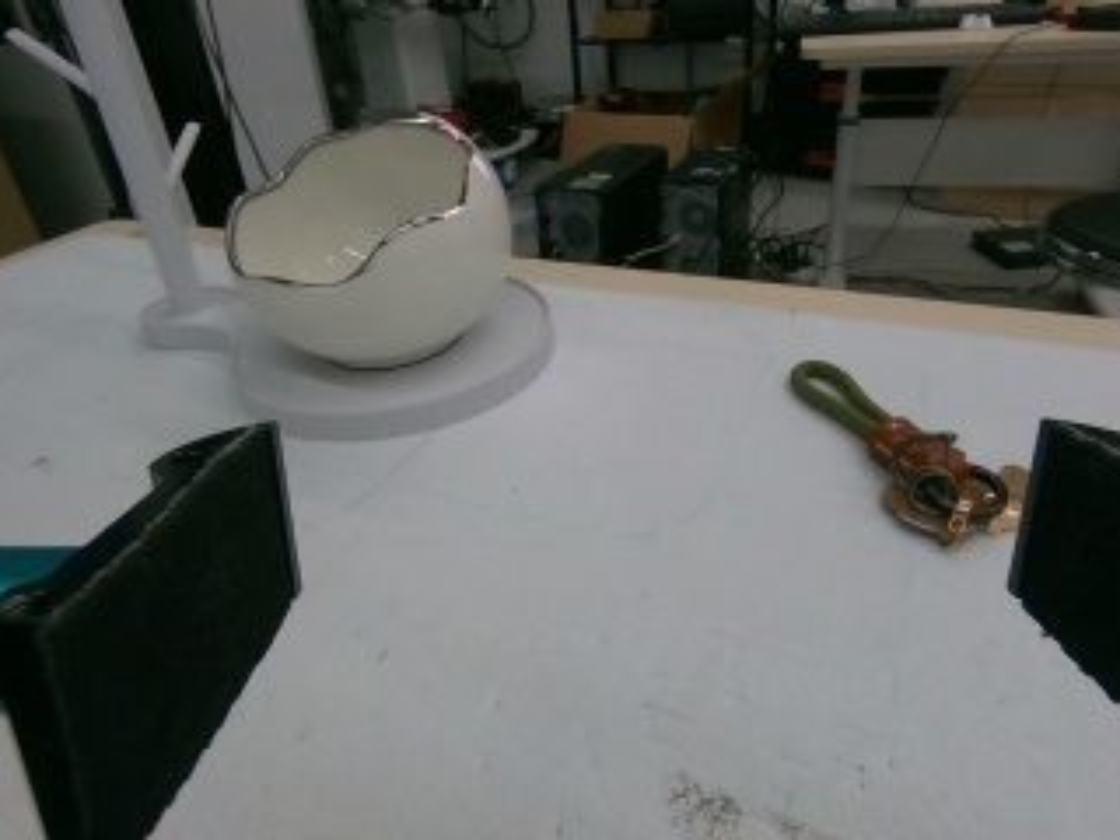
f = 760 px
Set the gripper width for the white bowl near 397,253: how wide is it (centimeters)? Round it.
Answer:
12 centimeters
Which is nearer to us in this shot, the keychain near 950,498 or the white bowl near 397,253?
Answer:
Should be the keychain.
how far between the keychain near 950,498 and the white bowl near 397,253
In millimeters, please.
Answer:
That's roughly 232 millimeters.
